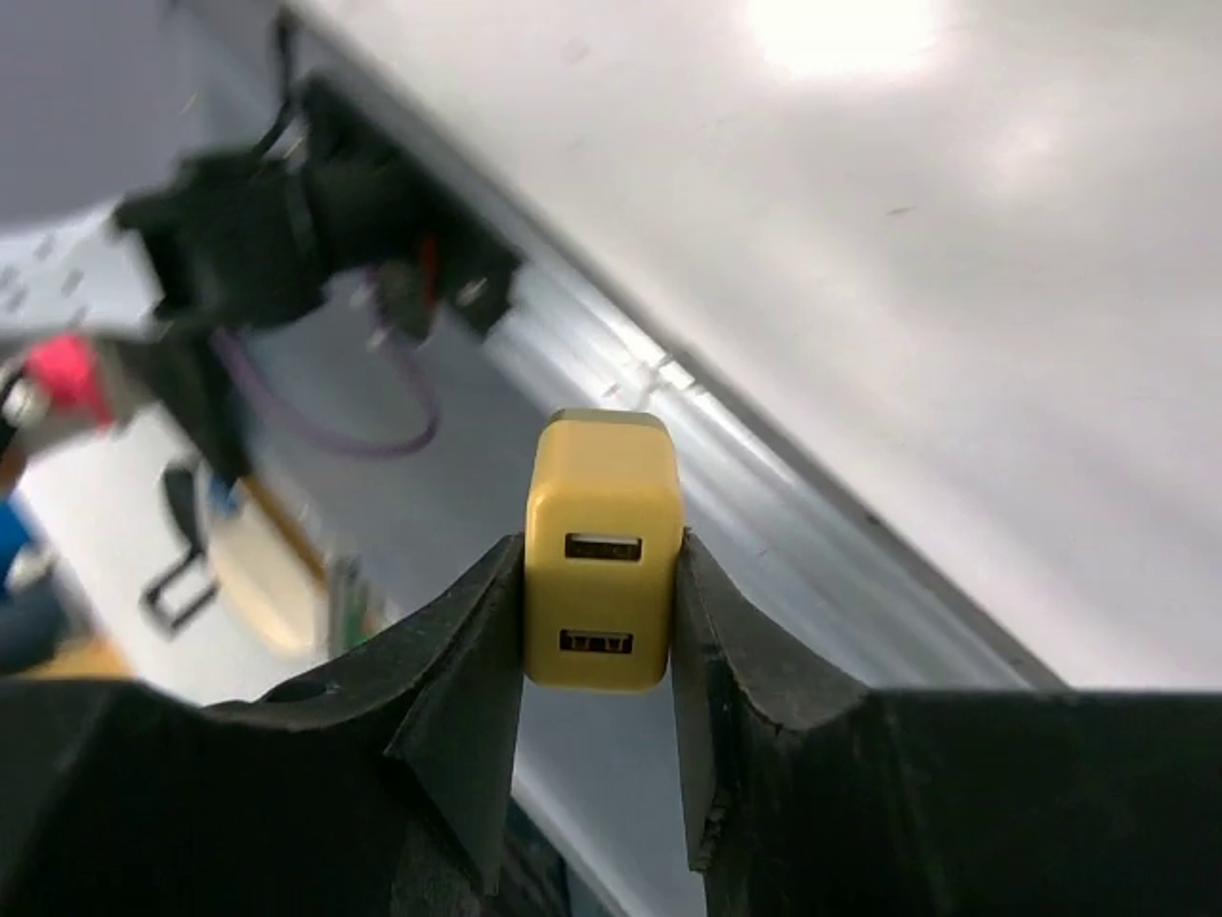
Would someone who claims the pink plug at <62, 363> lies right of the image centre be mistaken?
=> Yes
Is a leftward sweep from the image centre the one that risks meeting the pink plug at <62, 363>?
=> Yes
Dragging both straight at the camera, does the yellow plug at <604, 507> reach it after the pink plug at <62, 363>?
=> No
